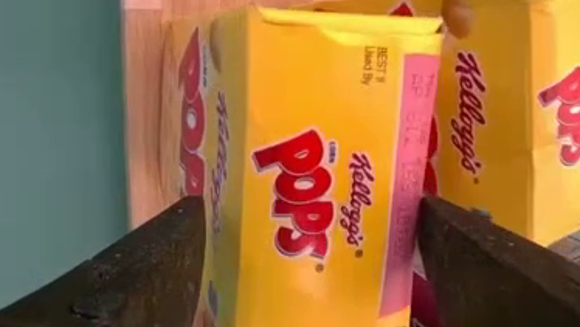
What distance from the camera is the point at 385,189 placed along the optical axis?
100 millimetres

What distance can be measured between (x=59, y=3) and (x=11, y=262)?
0.124m

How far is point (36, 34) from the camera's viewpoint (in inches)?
8.50

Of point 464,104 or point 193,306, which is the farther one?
point 464,104

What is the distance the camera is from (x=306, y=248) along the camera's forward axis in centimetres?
9.7

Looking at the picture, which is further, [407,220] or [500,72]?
[500,72]

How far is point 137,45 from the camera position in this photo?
19.4 cm

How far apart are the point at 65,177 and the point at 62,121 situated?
1.07 inches

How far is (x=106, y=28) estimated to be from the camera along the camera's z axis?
228mm

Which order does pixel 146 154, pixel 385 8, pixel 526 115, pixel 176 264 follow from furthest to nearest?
pixel 146 154
pixel 385 8
pixel 526 115
pixel 176 264

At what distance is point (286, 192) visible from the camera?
0.306ft

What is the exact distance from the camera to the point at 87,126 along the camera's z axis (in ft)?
0.770

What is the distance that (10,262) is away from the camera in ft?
0.772

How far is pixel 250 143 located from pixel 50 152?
0.579 feet

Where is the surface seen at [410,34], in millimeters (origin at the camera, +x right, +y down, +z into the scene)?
(23, -24, 94)

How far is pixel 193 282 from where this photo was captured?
94mm

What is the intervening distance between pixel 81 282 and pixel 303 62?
50mm

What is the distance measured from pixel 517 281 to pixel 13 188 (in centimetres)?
22.3

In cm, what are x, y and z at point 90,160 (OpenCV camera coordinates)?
(-9.7, -0.2, 23.9)

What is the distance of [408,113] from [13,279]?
21.9 centimetres

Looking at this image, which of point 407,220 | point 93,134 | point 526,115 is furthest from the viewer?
point 93,134

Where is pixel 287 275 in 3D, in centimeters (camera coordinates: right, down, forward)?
(-0.1, 2.1, 9.7)

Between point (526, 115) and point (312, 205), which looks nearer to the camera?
point (312, 205)
